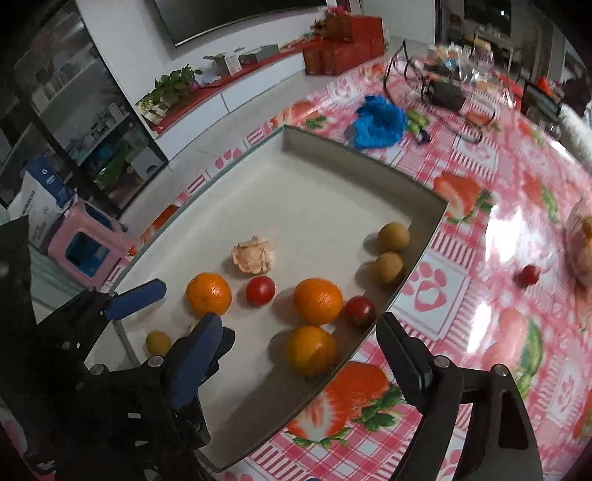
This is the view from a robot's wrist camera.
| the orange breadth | 0.03m |
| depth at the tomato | 0.15m |
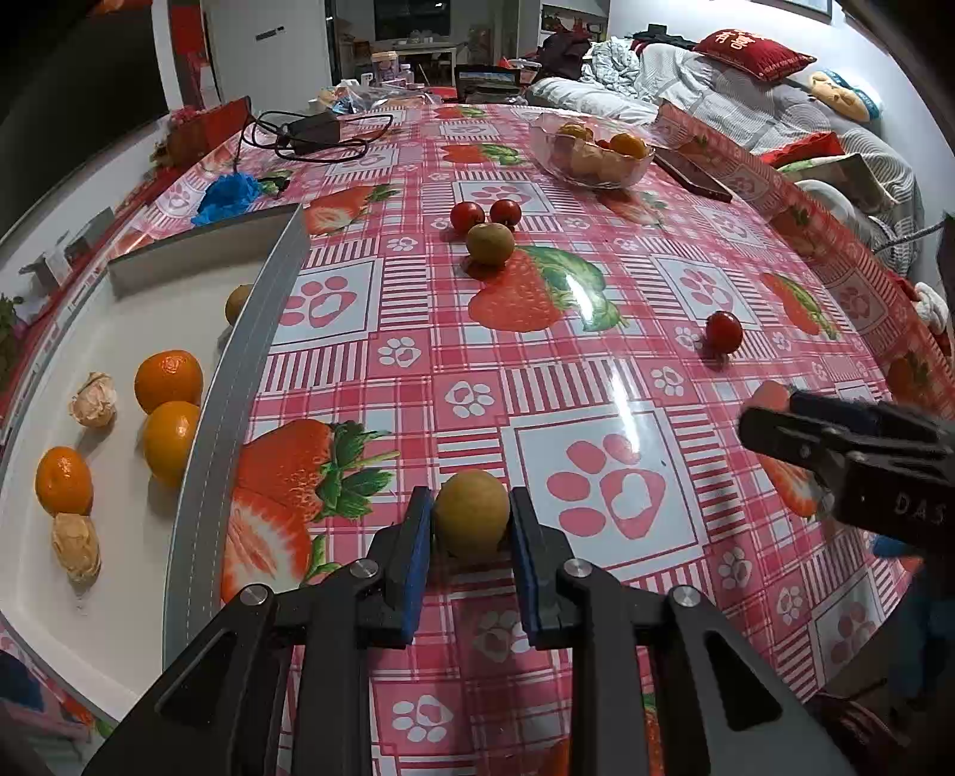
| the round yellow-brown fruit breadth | 0.02m |
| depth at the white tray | 0.13m |
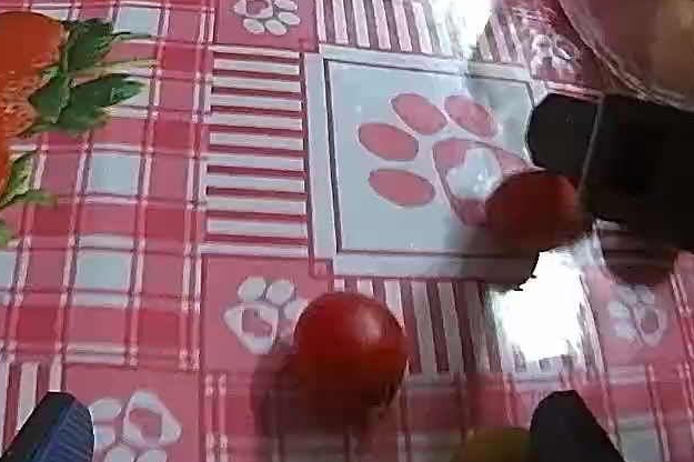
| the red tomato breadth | 0.02m |
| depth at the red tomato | 0.13m |
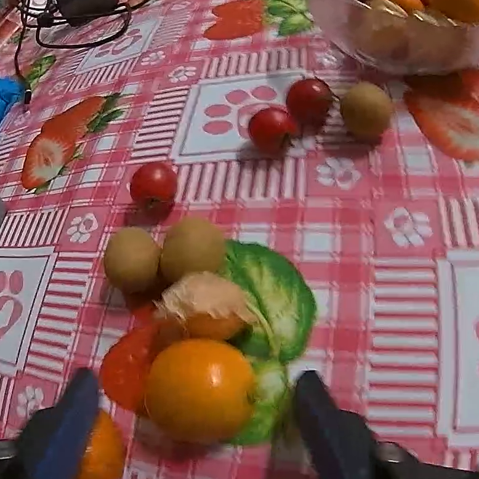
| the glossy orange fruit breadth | 0.03m |
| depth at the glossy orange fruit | 0.11m |
